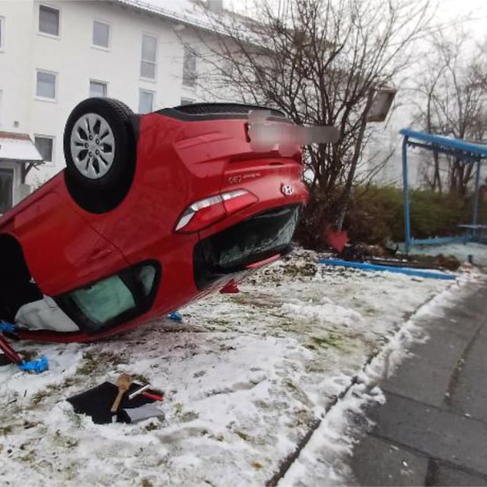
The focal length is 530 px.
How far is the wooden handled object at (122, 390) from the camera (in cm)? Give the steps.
Edges: (129, 373), (110, 411)
Actual size: about 27.2 cm
Size in the image = sqrt((129 - 110)^2 + (411 - 373)^2) = 42 px
Depth = focal length * actual size / size in the image = 530 * 27.2 / 42 = 343.2 cm
